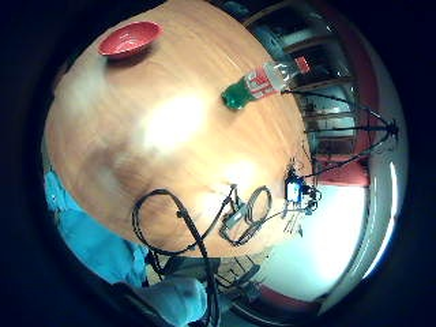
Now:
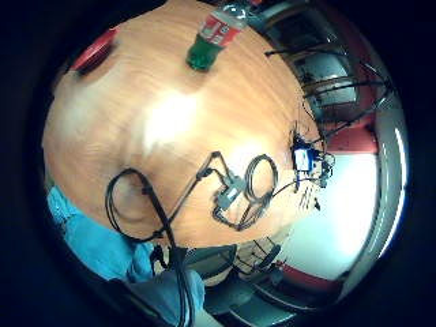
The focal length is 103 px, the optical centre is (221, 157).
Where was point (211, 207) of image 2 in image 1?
[220, 226]
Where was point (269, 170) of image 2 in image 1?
[265, 200]
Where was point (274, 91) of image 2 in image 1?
[281, 130]
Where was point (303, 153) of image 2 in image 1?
[294, 187]
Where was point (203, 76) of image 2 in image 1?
[233, 116]
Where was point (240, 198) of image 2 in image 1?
[241, 220]
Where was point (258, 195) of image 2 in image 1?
[254, 219]
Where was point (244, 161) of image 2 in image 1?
[250, 191]
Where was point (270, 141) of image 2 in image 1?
[270, 174]
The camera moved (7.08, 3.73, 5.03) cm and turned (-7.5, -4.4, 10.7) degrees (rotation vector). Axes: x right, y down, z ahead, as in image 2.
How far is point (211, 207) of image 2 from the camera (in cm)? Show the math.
Match in image 1: (220, 226)
Lens distortion: too large to triangulate
Depth ≈ 22.7 cm
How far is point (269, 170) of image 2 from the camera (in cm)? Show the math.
Match in image 1: (265, 200)
Lens distortion: too large to triangulate
Depth ≈ 34.8 cm
